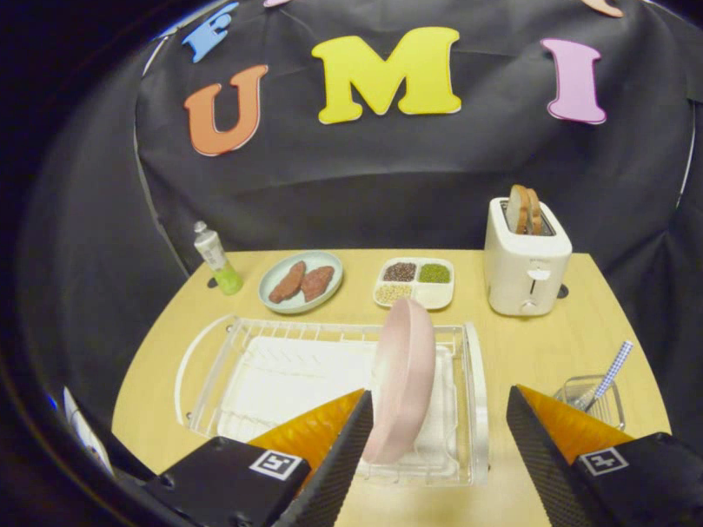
Estimate the depth separation of the spot at pixel <248, 278> relative to the white toaster at <526, 261>.

0.375 m

Estimate the depth separation of the spot at pixel <356, 115> relative to the spot at pixel <497, 242>.

0.183 m

Estimate the depth separation of the spot at pixel <627, 330> relative to the spot at pixel <567, 469>.

0.268 m

Estimate the depth separation of the spot at pixel <217, 182> relative to the spot at pixel <287, 115>.

0.166 m

Depth of the small green bottle at <215, 259> from the viewer?

0.622 m

